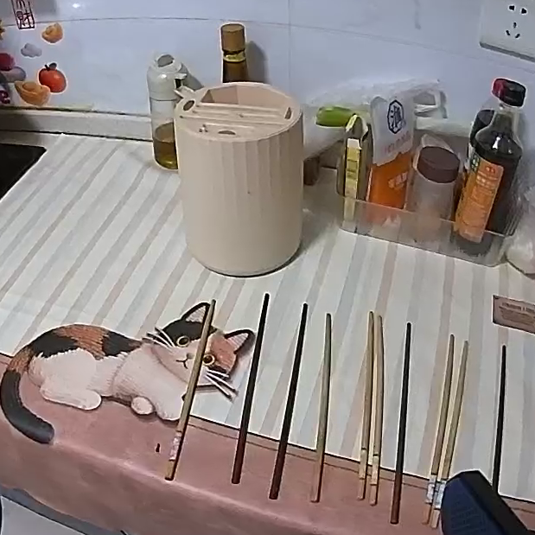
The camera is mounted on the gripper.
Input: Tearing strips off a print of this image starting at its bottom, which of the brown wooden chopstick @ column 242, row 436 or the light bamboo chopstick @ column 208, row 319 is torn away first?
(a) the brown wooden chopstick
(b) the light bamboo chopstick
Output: (a)
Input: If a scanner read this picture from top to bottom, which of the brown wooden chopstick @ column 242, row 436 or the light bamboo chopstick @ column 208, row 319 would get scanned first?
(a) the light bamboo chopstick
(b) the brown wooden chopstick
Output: (a)
